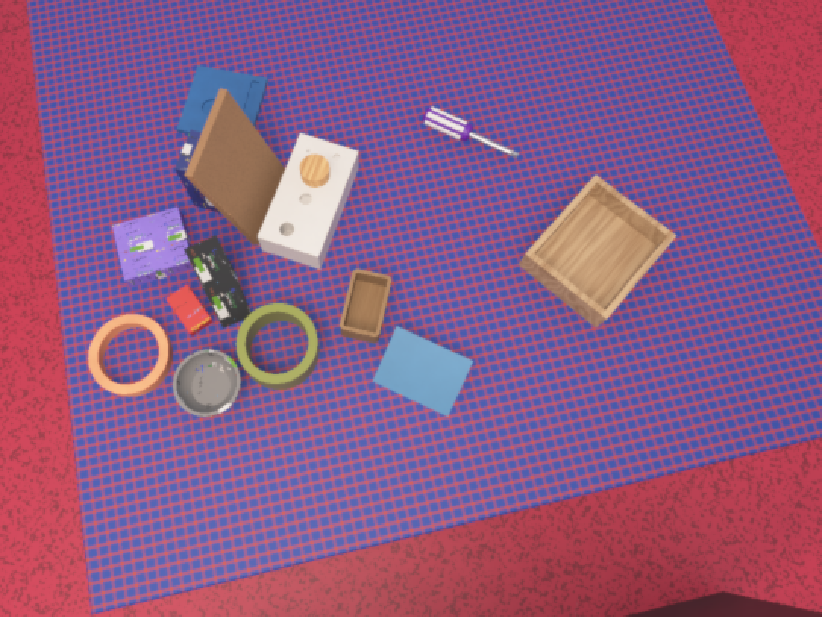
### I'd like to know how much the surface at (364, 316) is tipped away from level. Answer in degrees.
0

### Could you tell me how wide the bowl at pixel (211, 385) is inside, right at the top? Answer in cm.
7.2

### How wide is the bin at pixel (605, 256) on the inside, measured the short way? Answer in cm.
10.8

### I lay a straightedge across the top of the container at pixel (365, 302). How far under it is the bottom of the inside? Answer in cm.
3.4

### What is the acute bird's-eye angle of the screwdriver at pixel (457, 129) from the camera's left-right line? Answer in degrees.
27

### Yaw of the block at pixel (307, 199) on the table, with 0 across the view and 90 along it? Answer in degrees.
72

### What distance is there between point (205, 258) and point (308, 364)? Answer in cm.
17.4

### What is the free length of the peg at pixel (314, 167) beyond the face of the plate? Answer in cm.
2.2

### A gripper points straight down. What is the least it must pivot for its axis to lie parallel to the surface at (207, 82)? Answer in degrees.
90

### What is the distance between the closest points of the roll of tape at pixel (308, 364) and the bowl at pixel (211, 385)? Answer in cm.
0.7

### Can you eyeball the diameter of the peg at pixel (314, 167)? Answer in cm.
3.8

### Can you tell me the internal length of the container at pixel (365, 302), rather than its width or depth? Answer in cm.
7.0

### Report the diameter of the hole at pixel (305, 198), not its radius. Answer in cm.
1.6

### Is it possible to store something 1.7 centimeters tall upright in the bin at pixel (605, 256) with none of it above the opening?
Yes

